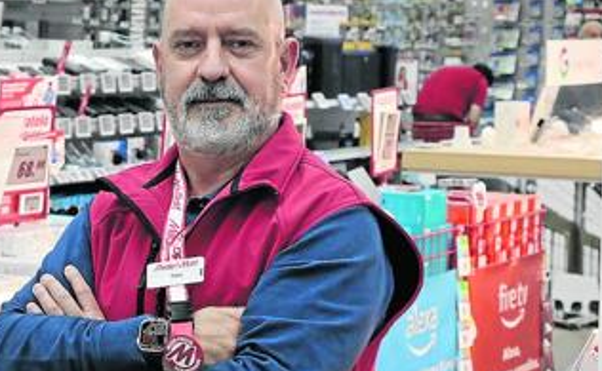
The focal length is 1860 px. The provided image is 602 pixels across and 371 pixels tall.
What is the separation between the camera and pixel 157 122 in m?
9.22

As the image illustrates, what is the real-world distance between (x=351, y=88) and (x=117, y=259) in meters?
7.77

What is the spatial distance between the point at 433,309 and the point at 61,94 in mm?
3615

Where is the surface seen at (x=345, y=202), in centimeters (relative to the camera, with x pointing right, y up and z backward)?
(6, -2, -238)

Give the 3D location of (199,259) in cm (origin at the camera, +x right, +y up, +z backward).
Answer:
(-13, -9, -232)

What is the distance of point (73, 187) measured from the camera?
871 centimetres

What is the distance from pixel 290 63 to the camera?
2588 millimetres

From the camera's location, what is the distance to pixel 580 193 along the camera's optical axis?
6878mm

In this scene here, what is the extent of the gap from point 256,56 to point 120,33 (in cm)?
1327

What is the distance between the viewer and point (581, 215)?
701cm

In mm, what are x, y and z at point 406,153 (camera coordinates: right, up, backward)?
(393, 120, -6939)

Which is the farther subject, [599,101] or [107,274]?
[599,101]

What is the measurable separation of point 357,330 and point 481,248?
11.0 ft

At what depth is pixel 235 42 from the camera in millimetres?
2421

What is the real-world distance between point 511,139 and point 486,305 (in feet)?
6.18

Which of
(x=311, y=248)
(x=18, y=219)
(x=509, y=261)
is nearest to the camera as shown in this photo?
(x=311, y=248)

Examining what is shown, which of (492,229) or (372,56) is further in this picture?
(372,56)

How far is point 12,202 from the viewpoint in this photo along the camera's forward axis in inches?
191

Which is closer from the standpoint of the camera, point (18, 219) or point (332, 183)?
point (332, 183)

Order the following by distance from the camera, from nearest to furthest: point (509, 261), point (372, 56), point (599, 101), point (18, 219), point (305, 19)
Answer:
point (18, 219)
point (509, 261)
point (599, 101)
point (372, 56)
point (305, 19)

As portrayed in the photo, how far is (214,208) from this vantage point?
2373mm

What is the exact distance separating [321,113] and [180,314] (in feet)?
25.9

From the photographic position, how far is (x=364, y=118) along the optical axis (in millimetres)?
10378
